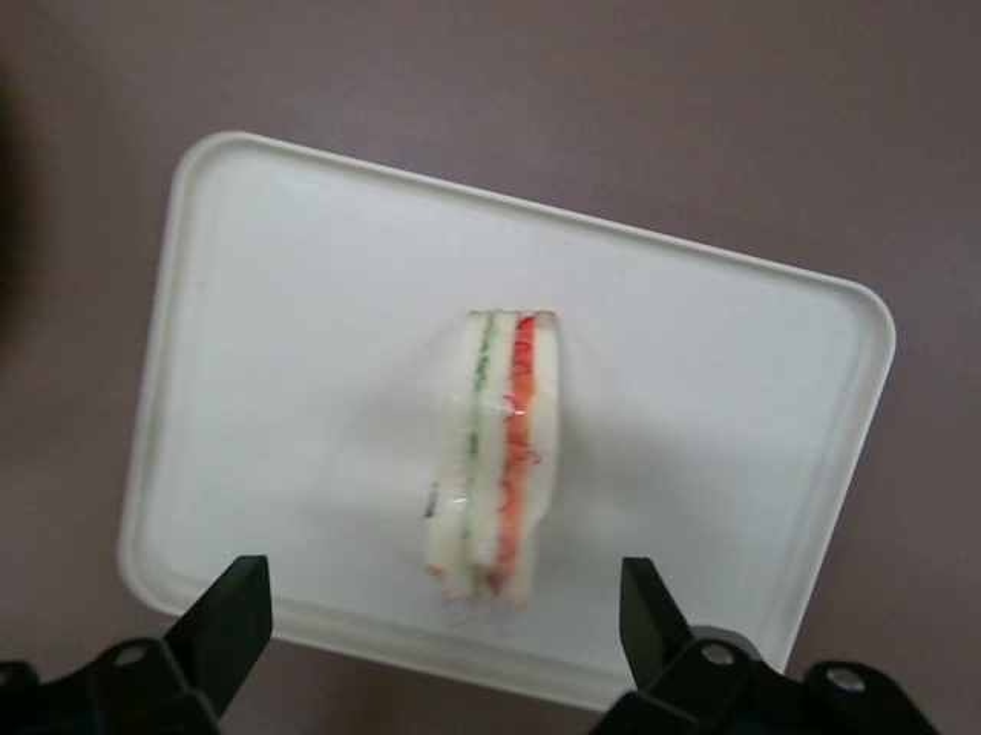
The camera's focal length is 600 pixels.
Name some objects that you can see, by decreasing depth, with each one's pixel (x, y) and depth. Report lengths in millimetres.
white plastic tray: [310, 308]; 318 mm
wrapped sandwich: [494, 489]; 249 mm

